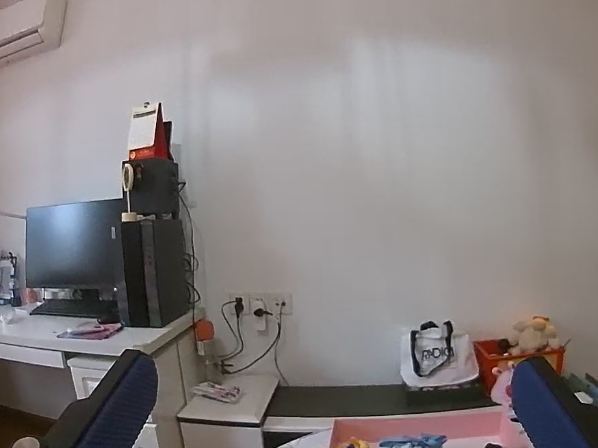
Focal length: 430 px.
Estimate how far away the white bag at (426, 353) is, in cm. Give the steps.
True span ~ 29.0 cm
Endpoints: (401, 355), (474, 351)
Span in pixels = sqrt((474 - 401)**2 + (355 - 351)**2) = 73 px
Distance from the camera = focal length * true span / span in pixels = 430 * 29.0 / 73 = 170.8 cm
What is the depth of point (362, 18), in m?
1.68
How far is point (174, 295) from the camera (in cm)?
159.6
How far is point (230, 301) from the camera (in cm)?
176.2
